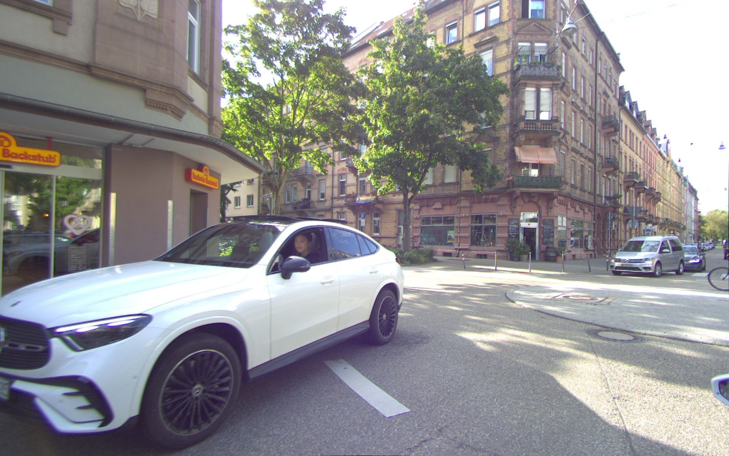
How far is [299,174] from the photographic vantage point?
40.9 meters

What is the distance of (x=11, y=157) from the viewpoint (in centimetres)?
639

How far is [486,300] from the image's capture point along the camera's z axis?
27.3 feet

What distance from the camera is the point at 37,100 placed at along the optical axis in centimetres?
534

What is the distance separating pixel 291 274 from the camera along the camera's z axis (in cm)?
358

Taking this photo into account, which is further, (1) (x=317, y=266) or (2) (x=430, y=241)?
(2) (x=430, y=241)

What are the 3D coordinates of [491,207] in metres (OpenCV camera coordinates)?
(8.46, -1.52, 25.55)

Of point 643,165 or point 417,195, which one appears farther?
point 643,165

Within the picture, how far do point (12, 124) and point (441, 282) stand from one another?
10415 mm

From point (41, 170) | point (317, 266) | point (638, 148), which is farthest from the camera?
point (638, 148)

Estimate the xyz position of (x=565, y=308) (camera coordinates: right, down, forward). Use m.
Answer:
(3.90, 1.47, 7.34)

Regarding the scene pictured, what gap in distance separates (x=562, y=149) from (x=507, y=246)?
8344 mm

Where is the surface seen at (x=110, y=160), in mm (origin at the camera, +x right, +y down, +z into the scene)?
(-4798, -1265, 6978)

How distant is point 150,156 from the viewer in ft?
24.5

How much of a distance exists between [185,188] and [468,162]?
52.9 feet

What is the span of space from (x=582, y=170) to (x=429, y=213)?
518 inches

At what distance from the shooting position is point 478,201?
26238 millimetres

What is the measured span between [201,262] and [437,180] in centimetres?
2662

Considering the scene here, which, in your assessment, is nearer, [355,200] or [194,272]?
[194,272]

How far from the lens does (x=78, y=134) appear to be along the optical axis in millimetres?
6657

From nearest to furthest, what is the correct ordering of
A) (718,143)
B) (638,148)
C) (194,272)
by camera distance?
(194,272)
(718,143)
(638,148)

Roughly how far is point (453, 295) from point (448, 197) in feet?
64.3

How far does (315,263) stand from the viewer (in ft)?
14.4
